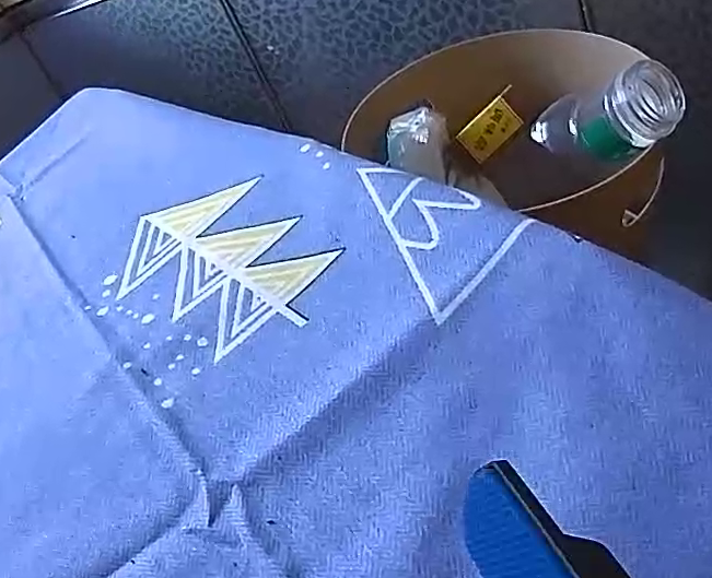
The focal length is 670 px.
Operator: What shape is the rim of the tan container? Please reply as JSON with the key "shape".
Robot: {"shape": "round"}
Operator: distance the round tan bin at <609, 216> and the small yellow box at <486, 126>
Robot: approx. 0.096 m
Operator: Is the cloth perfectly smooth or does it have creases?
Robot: It has creases
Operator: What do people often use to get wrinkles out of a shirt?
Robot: An iron
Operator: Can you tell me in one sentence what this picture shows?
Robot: A blue-purple cloth printed with white and yellow designs is spread out in front of a round tan container holding a few items, including a clear bottle.
